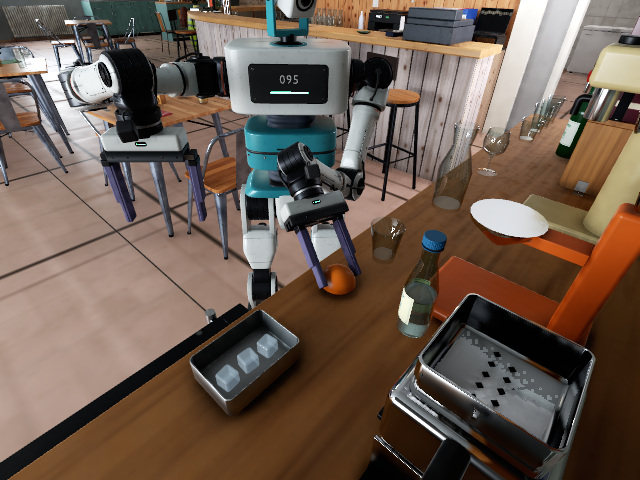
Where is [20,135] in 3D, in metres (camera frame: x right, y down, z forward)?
(-3.291, -1.148, 3.864)

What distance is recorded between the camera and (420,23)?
2.61 m

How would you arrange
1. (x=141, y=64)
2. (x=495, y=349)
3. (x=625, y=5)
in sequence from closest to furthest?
(x=495, y=349)
(x=141, y=64)
(x=625, y=5)

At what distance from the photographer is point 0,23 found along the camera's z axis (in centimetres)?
889.9

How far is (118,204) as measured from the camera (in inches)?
107.39

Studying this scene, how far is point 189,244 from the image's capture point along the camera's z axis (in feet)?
7.66

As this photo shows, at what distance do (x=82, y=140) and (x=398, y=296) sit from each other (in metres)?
4.28

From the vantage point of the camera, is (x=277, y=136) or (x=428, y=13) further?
(x=428, y=13)

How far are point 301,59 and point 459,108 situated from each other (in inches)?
88.00

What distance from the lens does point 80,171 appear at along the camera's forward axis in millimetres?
3178

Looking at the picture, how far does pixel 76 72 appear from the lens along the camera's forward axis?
0.64 metres

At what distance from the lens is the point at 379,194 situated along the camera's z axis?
2.95 metres

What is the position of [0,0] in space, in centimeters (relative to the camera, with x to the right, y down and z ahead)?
(-794.2, -595.4, 874.0)

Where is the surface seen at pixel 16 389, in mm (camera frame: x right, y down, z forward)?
(-1286, 634, 1490)

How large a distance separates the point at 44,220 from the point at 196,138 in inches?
70.86

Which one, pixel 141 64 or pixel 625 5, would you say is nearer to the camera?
pixel 141 64

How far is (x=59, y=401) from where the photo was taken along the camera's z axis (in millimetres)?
1452

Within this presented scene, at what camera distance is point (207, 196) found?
2858 millimetres

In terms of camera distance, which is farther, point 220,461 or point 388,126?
point 388,126

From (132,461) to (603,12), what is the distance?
10187 millimetres

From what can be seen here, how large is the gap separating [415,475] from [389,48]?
10.335 ft

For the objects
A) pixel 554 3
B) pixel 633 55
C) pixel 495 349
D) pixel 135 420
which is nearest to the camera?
pixel 495 349

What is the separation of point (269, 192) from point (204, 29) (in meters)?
4.29
